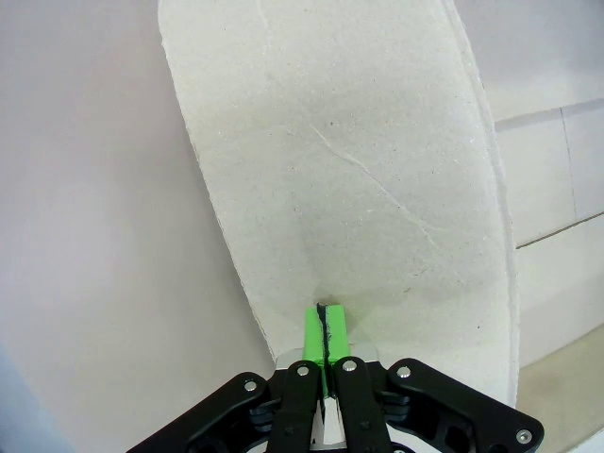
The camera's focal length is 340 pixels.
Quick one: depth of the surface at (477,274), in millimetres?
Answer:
Around 133 mm.
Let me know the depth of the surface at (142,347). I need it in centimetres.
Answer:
Around 25.9 cm.
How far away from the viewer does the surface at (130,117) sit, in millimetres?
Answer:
Around 211 mm.
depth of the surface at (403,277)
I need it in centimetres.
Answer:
Around 13.9 cm.
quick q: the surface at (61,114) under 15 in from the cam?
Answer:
Yes.
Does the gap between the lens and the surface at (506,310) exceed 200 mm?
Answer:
No.
